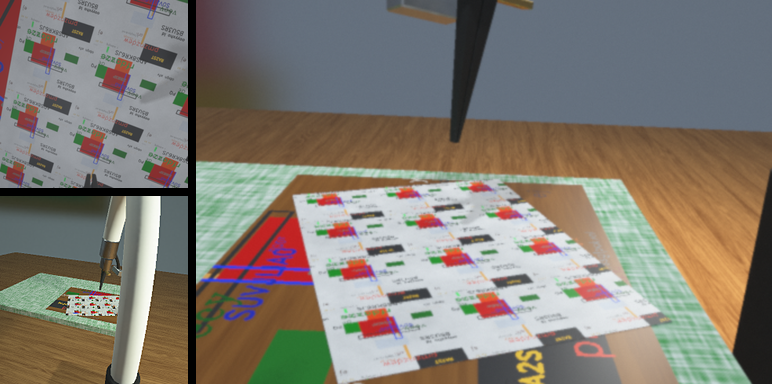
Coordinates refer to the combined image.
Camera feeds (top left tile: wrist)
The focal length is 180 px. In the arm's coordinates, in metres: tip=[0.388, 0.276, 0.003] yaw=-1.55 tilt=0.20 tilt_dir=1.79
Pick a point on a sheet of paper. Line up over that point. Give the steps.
Sheet of paper: pixel (97, 95)
Where the gripper would land: (108, 121)
Offset right in the image ≈ -0.010 m
Offset up in the image ≈ 0.025 m
Image right, in the arm's axes = (cos(yaw), sin(yaw)) = (cos(-1.55), sin(-1.55)) = (0.021, -1.000)
Image up, in the arm's axes = (-sin(yaw), cos(yaw)) = (1.000, 0.021)
Move = offset right · image right + offset up · image up = -0.010 · (0.021, -1.000) + 0.025 · (1.000, 0.021) = (0.025, 0.011) m
Target = tip + move = (0.388, 0.276) + (0.025, 0.011) = (0.413, 0.287) m
Length of the move = √(0.025² + 0.011²) = 0.027 m
Lined up before the move (within 0.02 m)? 0.027 ≥ 0.02, so no
